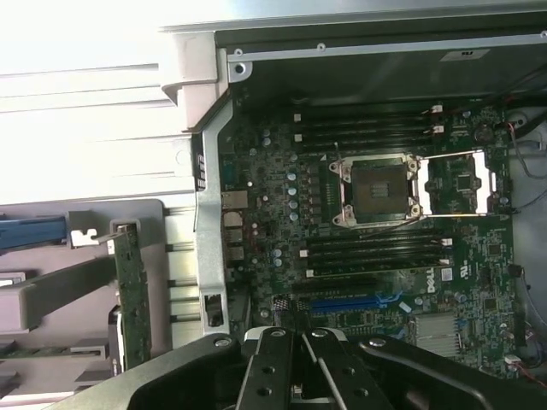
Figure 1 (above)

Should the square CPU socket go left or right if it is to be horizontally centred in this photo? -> left
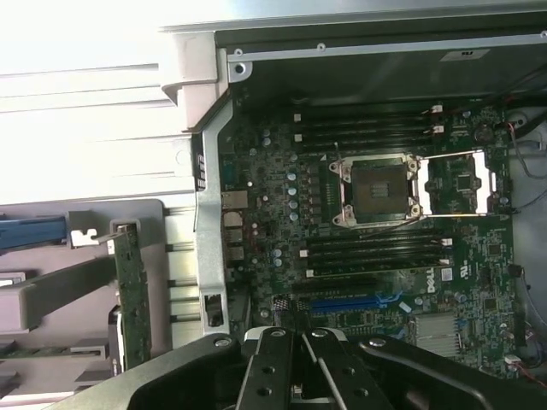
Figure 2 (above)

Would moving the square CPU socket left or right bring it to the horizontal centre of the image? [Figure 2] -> left
